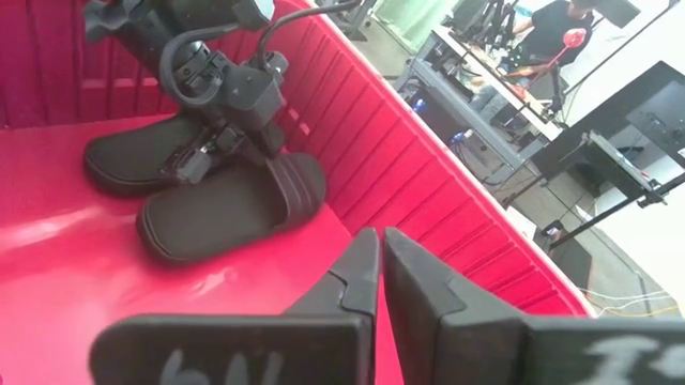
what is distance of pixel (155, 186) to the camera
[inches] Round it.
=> The depth of pixel (155, 186) is 16 in.
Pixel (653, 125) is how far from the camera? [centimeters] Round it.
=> The estimated depth of pixel (653, 125) from the camera is 238 cm.
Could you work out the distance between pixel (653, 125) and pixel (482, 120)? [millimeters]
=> Pixel (482, 120) lies at a distance from pixel (653, 125) of about 1108 mm.
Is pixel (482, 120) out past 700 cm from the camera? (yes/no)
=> no
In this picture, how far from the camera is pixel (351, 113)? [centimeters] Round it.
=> The distance between the lens and pixel (351, 113) is 48 cm.
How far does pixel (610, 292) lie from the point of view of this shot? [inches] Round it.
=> The estimated depth of pixel (610, 292) from the camera is 129 in.
